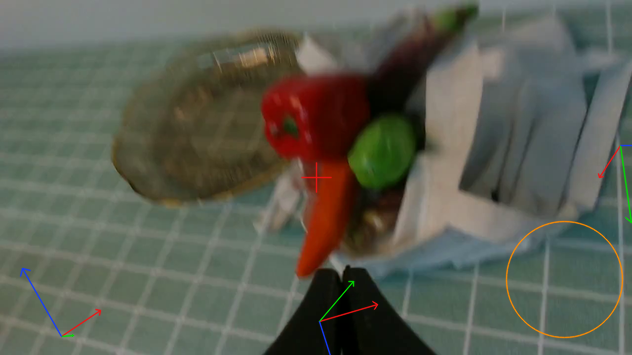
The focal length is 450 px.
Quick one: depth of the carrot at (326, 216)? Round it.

13 inches

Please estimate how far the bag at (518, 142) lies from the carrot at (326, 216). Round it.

7 inches

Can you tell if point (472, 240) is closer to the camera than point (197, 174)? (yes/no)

yes

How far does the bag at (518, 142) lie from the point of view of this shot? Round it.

15 inches

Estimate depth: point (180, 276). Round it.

16 inches

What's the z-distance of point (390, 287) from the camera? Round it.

14 inches

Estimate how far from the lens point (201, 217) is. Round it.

17 inches

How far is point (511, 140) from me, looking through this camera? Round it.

15 inches

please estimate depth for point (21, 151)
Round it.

23 inches

